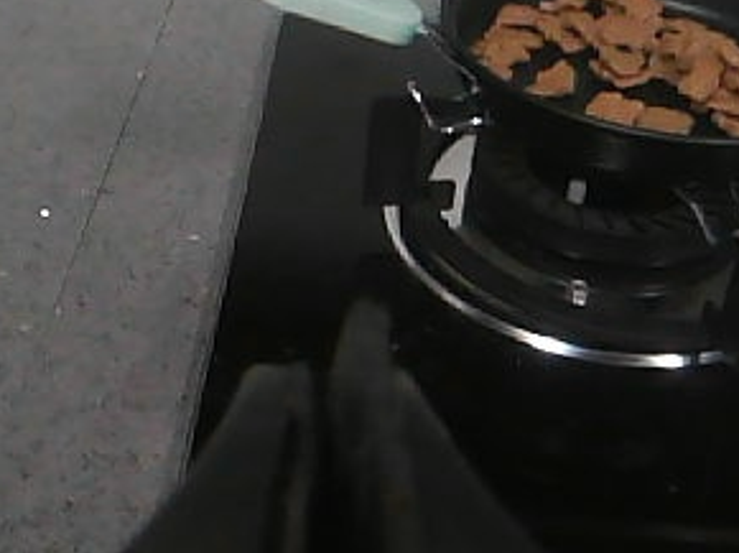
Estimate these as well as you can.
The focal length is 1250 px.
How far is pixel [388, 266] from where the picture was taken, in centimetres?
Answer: The camera is 48.5 centimetres from pixel [388, 266].
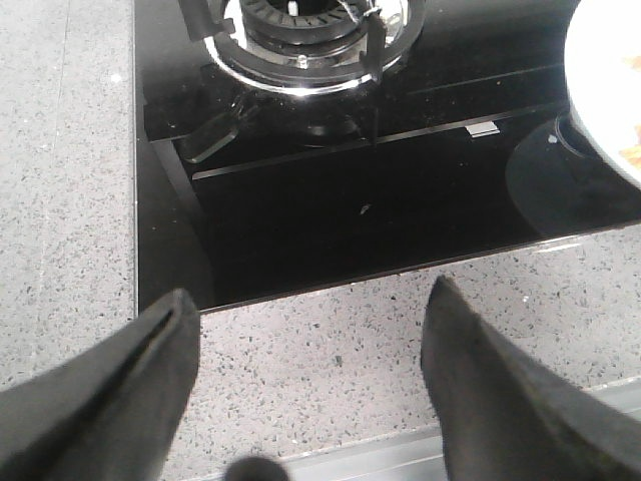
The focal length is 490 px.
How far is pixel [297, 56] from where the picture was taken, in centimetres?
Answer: The camera is 37.7 centimetres from pixel [297, 56].
